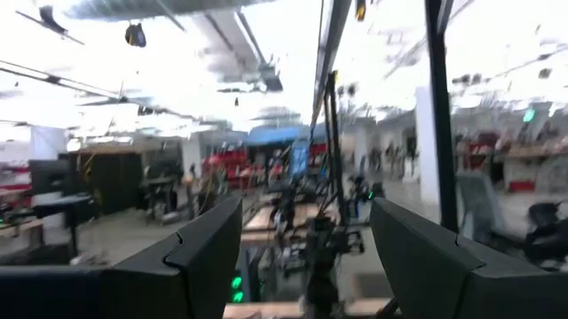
how far away is pixel (484, 198) from the camera in this shot
I need it in meters. Tell me briefly.
=> Approximately 2.02 metres.
how far away is pixel (225, 47) from the camera in this shot
I need it in meters. Tell me briefly.
=> Approximately 3.87 metres.
how far away is pixel (541, 178) from the camera in this shot
I need it in meters. Tell me briefly.
=> Approximately 3.68 metres.
how far away is pixel (399, 163) from the camera in this shot
I need it in meters. Tell me briefly.
=> Approximately 4.40 metres.
how far away is pixel (216, 79) from the camera in this shot
I need it in meters. Tell me briefly.
=> Approximately 4.82 metres.
how far away is pixel (56, 18) from the camera in this shot
I need it in meters. Tell me briefly.
=> Approximately 2.50 metres.
